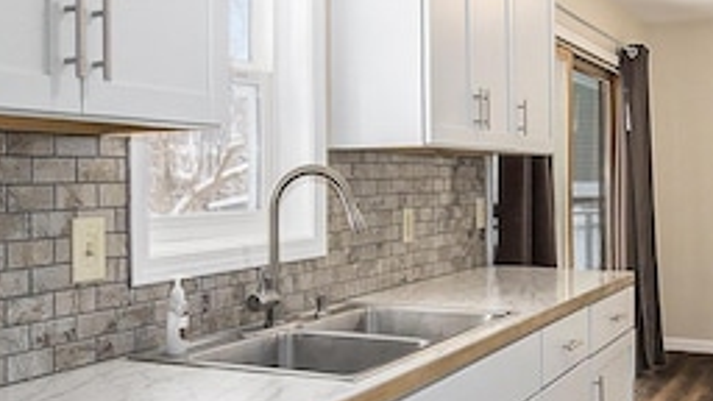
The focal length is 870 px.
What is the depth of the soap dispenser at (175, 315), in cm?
178.4
